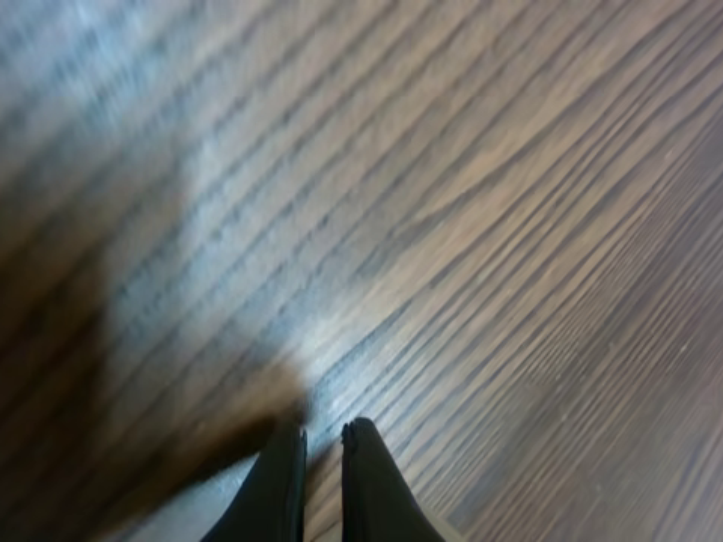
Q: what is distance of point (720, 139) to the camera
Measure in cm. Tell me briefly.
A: Around 17.7 cm.
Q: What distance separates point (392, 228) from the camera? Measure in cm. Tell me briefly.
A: 10.8 cm, roughly.
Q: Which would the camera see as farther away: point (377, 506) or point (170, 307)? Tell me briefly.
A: It's point (170, 307).
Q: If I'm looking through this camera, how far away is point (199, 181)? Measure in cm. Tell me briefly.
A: It's 8.4 cm away.
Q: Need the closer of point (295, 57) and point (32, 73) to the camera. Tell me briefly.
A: Point (32, 73), it seems.
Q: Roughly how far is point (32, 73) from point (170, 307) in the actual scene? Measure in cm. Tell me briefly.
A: Somewhere around 4.2 cm.
